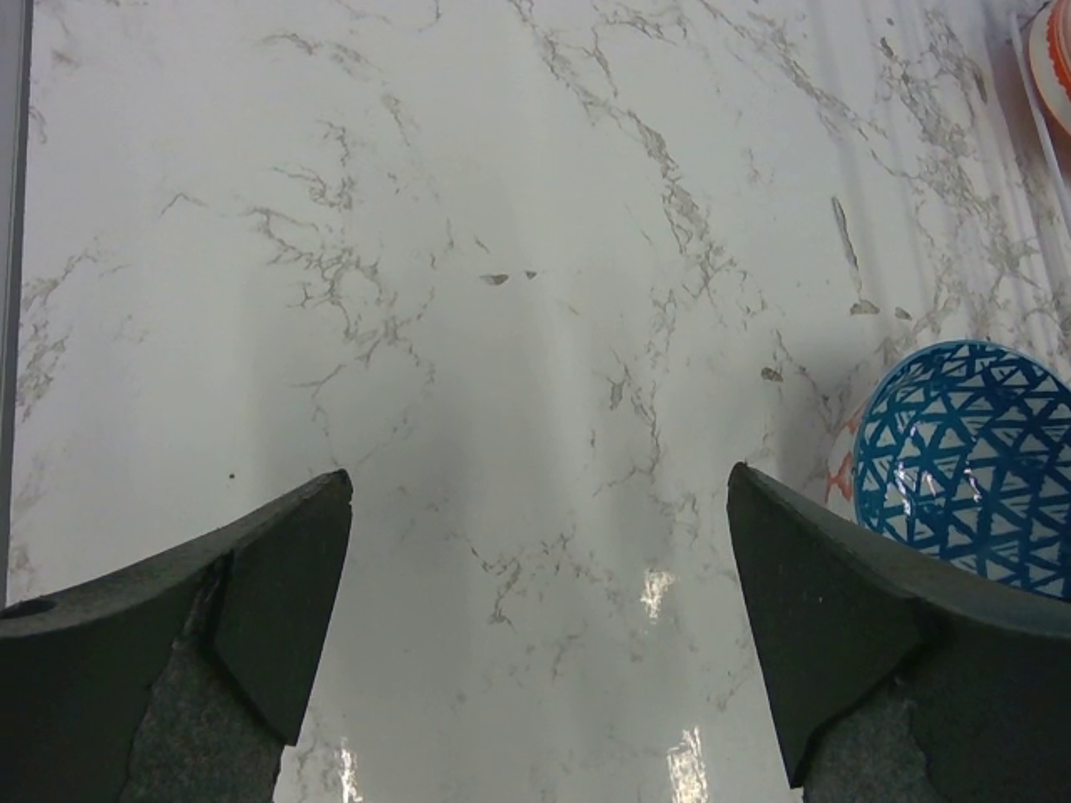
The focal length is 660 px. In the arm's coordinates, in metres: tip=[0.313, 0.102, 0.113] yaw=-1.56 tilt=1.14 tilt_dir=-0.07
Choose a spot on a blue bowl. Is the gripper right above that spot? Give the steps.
Blue bowl: at (961, 460)
Spot straight below the gripper: (494, 521)
Gap right in the image ≈ 0.199 m
Gap up in the image ≈ 0.026 m
Image right, in the arm's axes = (cos(yaw), sin(yaw)) = (cos(-1.56), sin(-1.56)) = (0.011, -1.000)
Image up, in the arm's axes = (-sin(yaw), cos(yaw)) = (1.000, 0.011)
Move = gap right * image right + gap up * image up = 0.199 * (0.011, -1.000) + 0.026 * (1.000, 0.011) = (0.028, -0.199) m
New position = tip + move = (0.313, 0.102) + (0.028, -0.199) = (0.341, -0.097) m
Distance to move = sqrt(0.028^2 + (-0.199)^2) = 0.201 m
Lined up (within 0.02 m)? 0.201 >= 0.02, so no
